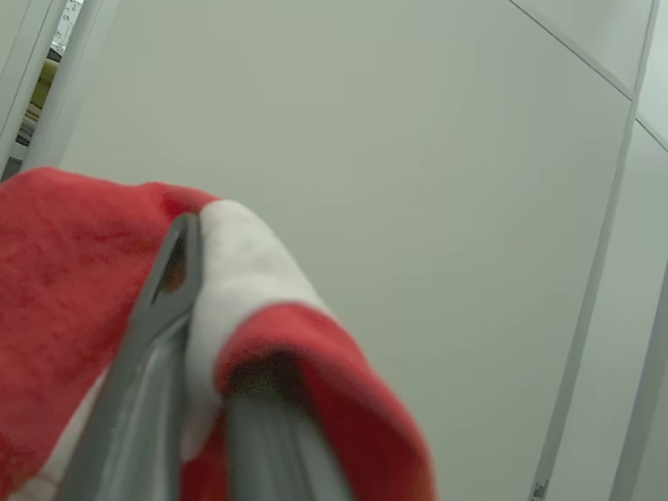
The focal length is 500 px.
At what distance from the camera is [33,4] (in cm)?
40.5

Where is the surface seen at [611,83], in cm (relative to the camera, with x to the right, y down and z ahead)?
(54.1, -33.5, 110.1)

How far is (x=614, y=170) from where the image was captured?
1.168 metres

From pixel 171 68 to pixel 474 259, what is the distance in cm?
61.3

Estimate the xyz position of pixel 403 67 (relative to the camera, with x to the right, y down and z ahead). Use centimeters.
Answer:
(9.7, -26.1, 73.3)

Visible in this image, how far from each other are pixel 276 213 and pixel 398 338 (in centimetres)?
31.1

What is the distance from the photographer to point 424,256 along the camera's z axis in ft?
2.733

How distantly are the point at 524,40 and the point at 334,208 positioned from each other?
19.16 inches

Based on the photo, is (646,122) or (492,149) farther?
(646,122)

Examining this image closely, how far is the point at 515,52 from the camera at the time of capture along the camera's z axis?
89.6cm

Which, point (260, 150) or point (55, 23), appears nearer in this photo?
point (55, 23)

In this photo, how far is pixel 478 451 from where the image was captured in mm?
1021

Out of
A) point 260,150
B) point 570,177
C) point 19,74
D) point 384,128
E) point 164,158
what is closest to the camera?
point 19,74

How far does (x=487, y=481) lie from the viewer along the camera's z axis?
1059 millimetres

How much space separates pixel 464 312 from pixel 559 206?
1.047ft

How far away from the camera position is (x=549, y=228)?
1060 millimetres

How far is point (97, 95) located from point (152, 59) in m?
0.073

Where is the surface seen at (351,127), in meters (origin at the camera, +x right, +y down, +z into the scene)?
(0.023, -0.167, 0.689)

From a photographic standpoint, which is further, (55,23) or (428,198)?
(428,198)

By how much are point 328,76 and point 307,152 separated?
0.104m

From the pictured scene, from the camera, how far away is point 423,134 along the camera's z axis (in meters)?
0.782

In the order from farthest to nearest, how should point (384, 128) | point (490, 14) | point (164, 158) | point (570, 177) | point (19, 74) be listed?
point (570, 177), point (490, 14), point (384, 128), point (164, 158), point (19, 74)

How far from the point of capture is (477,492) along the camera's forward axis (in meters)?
1.042
